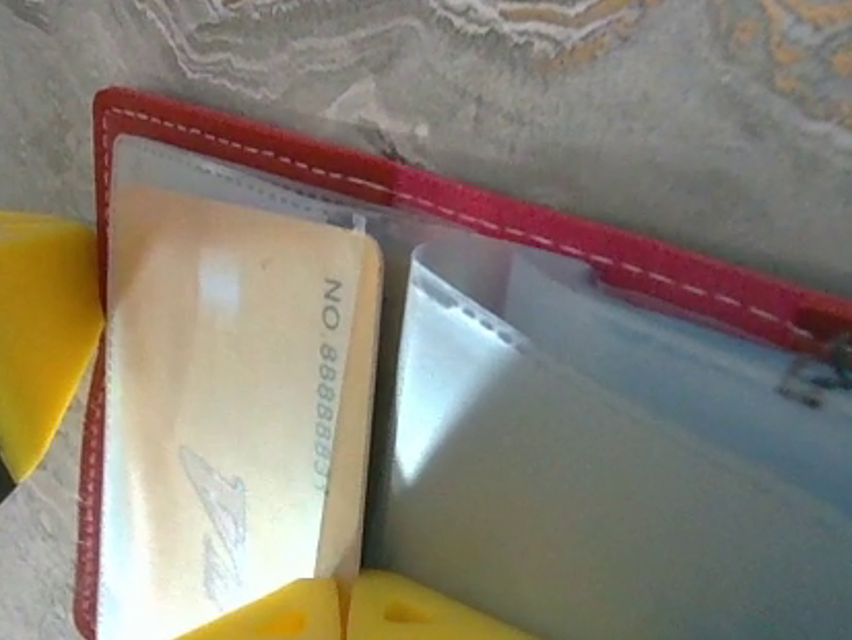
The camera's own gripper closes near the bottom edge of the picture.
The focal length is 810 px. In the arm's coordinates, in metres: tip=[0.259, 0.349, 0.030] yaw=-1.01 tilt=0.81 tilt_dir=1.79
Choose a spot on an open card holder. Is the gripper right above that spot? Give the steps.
Open card holder: at (601, 246)
Going straight down, the gripper lands at: (414, 576)
Error right in the image ~ 0.024 m
Error up in the image ~ 0.044 m
Image right, in the arm's axes = (cos(yaw), sin(yaw)) = (cos(-1.01), sin(-1.01)) = (0.532, -0.847)
Image up, in the arm's axes = (-sin(yaw), cos(yaw)) = (0.847, 0.532)
Move = error right * image right + error up * image up = 0.024 * (0.532, -0.847) + 0.044 * (0.847, 0.532) = (0.050, 0.003) m
Target = tip + move = (0.259, 0.349) + (0.050, 0.003) = (0.309, 0.352) m
Length of the move = sqrt(0.050**2 + 0.003**2) = 0.050 m
Lined up (within 0.02 m)? 0.050 >= 0.02, so no
